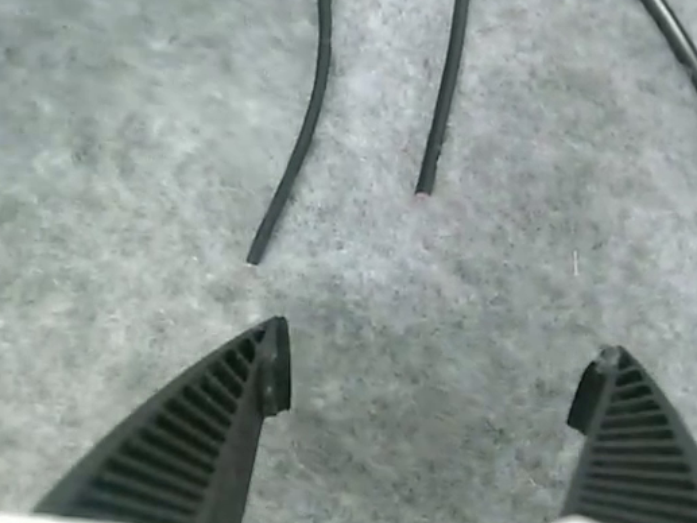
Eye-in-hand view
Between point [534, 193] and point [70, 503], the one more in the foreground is point [70, 503].
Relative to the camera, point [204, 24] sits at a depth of 6.0 in.
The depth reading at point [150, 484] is 3.3 in.
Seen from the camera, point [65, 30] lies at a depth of 5.7 in.
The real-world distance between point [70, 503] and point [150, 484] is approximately 0.4 in.
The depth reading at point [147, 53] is 5.9 in.
